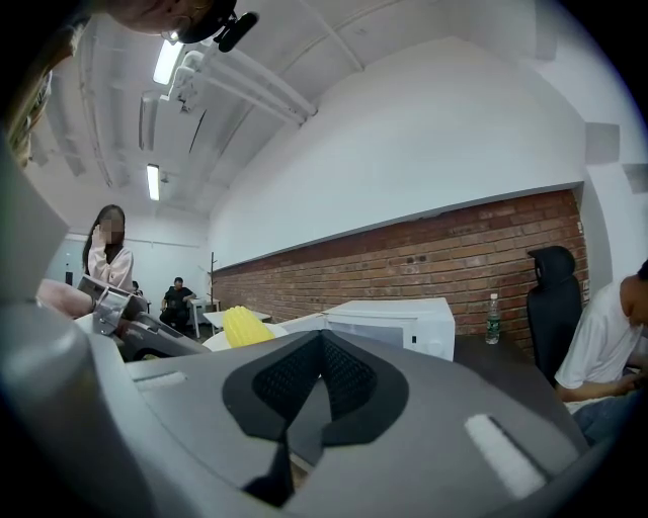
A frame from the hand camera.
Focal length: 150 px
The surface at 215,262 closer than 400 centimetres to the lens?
yes
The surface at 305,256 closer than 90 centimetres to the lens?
no
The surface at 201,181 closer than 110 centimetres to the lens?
no
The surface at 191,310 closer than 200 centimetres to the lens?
no
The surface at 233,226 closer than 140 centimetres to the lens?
no
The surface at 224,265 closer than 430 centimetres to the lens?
yes
